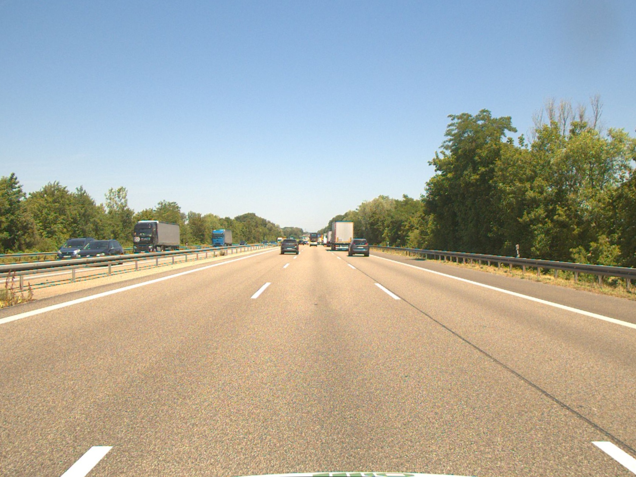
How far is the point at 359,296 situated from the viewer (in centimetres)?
1730

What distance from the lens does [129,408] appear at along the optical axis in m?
5.79

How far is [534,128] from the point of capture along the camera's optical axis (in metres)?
44.2

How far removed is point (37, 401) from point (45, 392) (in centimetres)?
44

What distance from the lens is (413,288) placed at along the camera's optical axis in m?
20.4

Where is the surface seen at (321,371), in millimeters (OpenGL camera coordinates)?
(43, -1478, -7469)

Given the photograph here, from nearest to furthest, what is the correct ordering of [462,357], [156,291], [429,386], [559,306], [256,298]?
[429,386] → [462,357] → [559,306] → [256,298] → [156,291]

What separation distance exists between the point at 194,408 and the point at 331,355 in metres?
3.01

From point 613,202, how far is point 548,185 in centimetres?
1537

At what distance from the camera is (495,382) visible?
692cm

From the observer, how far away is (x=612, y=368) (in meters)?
7.73

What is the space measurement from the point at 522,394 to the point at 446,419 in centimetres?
125

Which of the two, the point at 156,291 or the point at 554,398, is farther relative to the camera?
the point at 156,291

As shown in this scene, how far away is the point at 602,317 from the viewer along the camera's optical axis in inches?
516

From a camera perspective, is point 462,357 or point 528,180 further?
point 528,180

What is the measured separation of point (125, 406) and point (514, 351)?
17.4 ft

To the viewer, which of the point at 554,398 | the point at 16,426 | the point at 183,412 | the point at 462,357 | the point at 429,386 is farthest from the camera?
the point at 462,357

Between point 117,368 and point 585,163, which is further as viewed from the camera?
point 585,163

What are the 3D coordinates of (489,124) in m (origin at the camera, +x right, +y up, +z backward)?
(12.88, 8.21, -48.07)

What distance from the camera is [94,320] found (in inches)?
466

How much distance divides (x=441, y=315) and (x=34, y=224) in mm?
63074

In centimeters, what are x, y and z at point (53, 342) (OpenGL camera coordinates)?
(-386, -144, -946)

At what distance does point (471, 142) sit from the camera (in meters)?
49.7
